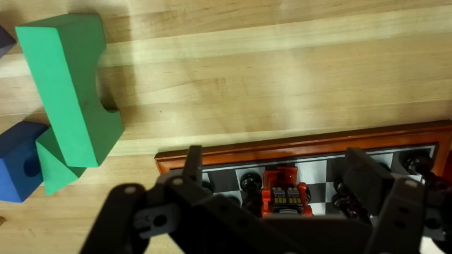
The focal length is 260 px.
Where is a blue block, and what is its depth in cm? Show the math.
Location: (17, 167)
Endpoints: (16, 202), (25, 121)
Size in pixels = sqrt((25 - 16)^2 + (202 - 121)^2) = 81 px
Physical size: about 10.6 cm
Distance = focal length * physical size / size in pixels = 260 * 10.6 / 81 = 34.0 cm
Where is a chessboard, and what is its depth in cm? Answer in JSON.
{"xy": [300, 151], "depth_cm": 33.4}
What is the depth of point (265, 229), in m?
0.077
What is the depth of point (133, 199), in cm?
9.9
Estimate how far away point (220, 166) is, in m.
0.351
